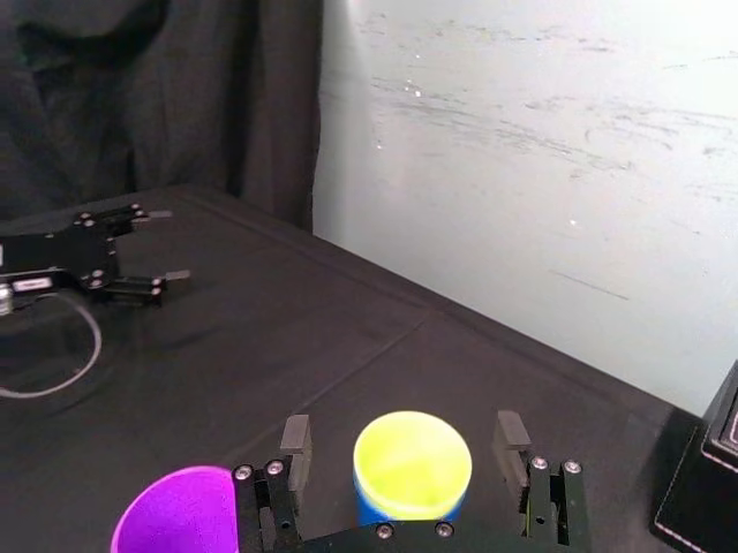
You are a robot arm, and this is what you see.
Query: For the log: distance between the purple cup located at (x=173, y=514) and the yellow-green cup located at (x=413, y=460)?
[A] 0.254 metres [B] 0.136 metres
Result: [B] 0.136 metres
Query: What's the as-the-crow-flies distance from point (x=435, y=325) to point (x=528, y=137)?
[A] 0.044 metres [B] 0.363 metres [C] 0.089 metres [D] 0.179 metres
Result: [B] 0.363 metres
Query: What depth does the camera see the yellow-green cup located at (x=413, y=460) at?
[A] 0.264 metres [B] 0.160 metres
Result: [A] 0.264 metres
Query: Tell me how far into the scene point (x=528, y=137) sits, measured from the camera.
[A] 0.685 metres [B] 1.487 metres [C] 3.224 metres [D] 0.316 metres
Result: [A] 0.685 metres
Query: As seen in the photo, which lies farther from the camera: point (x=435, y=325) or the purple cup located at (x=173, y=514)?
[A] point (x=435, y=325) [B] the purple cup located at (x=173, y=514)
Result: [A] point (x=435, y=325)
